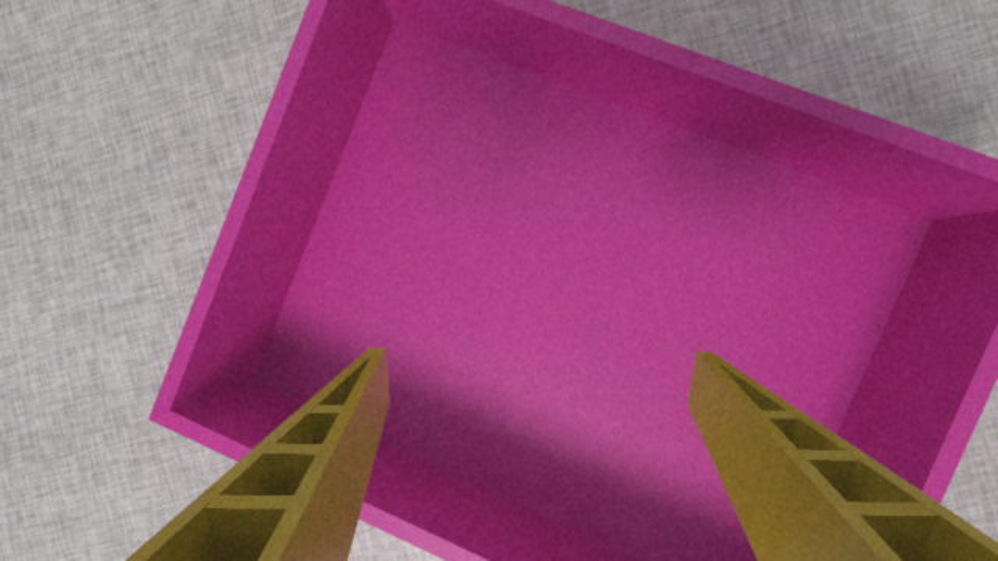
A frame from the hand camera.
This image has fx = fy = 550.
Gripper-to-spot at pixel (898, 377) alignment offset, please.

11.4 cm right, then 2.7 cm down

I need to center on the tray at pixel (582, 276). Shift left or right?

Right

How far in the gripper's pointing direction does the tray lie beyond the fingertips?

8.1 cm

